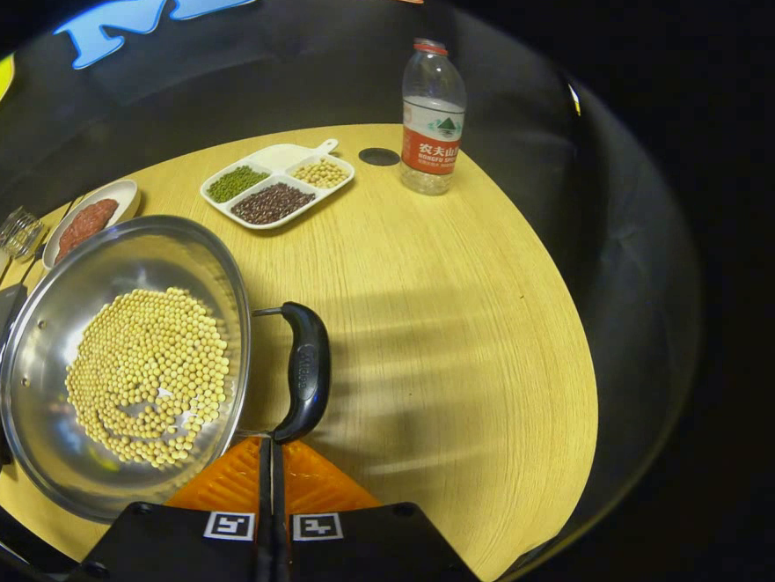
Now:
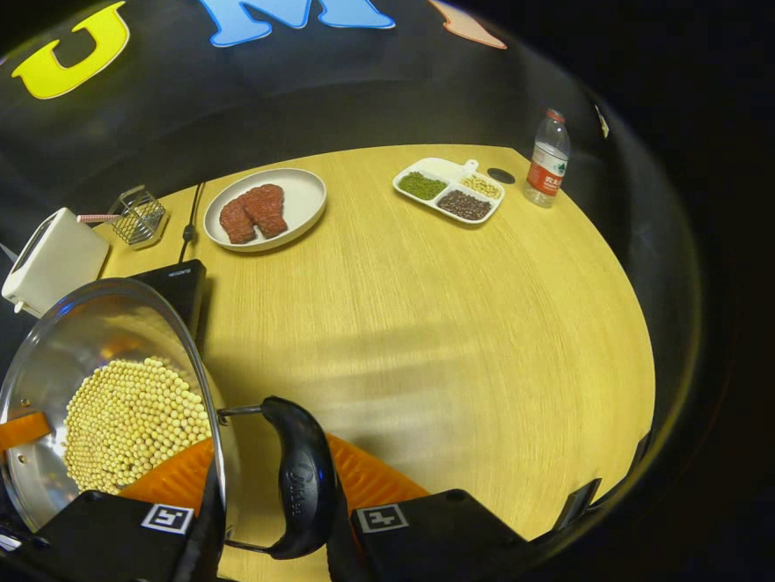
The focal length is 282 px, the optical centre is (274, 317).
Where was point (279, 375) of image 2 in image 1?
hidden
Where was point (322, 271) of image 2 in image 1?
hidden
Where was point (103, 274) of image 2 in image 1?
[0, 284]
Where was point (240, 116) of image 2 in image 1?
[102, 128]
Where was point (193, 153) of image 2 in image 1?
[71, 167]
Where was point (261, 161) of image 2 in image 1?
[128, 169]
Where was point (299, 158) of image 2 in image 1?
[161, 162]
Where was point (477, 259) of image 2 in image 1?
[246, 281]
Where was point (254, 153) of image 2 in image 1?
[120, 162]
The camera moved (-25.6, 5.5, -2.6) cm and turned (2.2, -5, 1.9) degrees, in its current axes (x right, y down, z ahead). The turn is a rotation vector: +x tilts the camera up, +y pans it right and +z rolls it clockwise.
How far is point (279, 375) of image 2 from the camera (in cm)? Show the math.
Same point in image 1: hidden, so can't triangulate
Estimated depth ≈ 30.0 cm
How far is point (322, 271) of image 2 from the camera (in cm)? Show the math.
Same point in image 1: hidden, so can't triangulate
Estimated depth ≈ 35.1 cm
